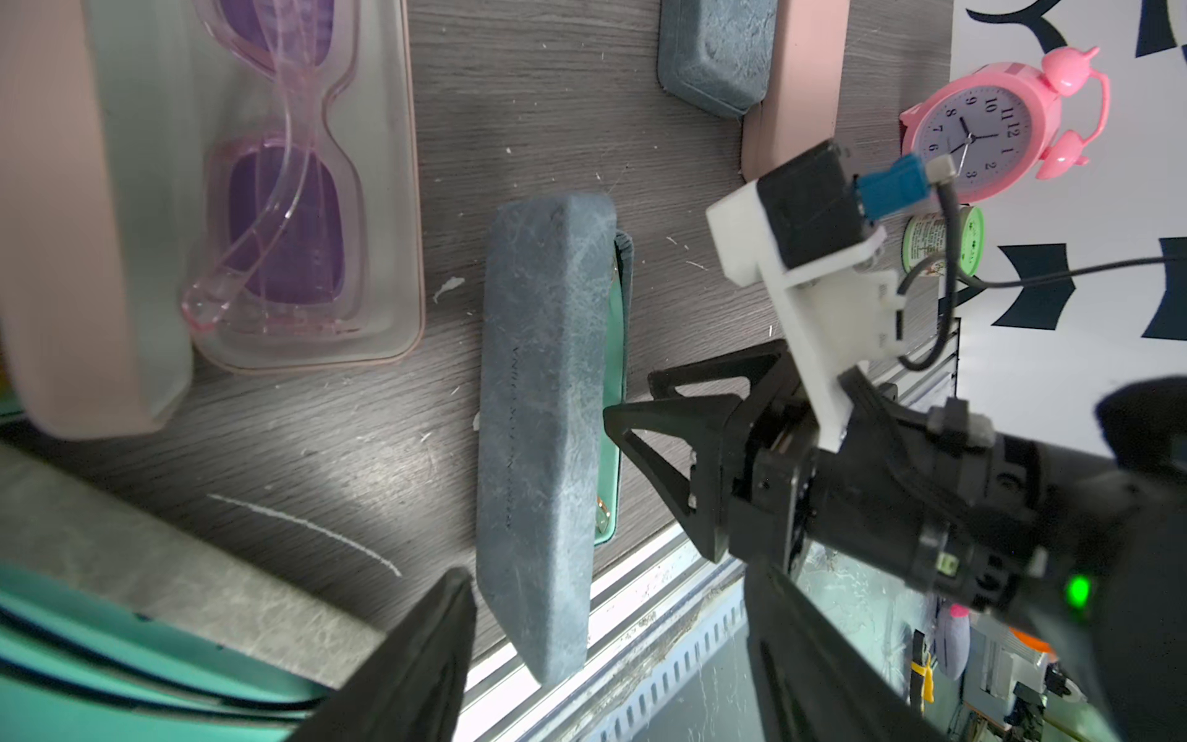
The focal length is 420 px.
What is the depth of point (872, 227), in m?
0.131
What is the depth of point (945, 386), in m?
0.570
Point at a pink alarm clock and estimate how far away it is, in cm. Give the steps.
Position in the image: (991, 117)
Edge pixels: (990, 64), (1023, 174)
Size in pixels = sqrt((1023 - 990)**2 + (174 - 64)**2) = 115 px
Actual size ~ 9.3 cm
Depth = focal length * actual size / size in pixels = 420 * 9.3 / 115 = 34.0 cm
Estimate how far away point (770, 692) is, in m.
0.084
